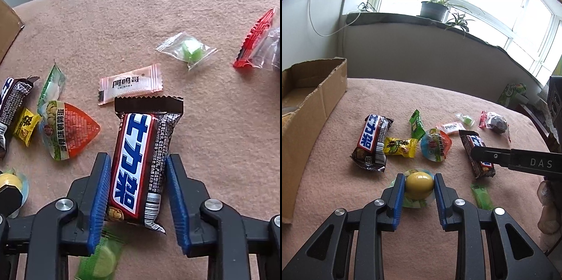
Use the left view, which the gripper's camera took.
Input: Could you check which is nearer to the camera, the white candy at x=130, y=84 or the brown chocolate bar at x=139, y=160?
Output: the brown chocolate bar
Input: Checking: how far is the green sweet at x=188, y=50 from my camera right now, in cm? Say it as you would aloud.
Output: fourteen centimetres
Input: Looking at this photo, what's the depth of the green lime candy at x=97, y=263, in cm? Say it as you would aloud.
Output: twelve centimetres
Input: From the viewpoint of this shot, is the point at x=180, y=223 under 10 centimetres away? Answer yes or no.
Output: yes
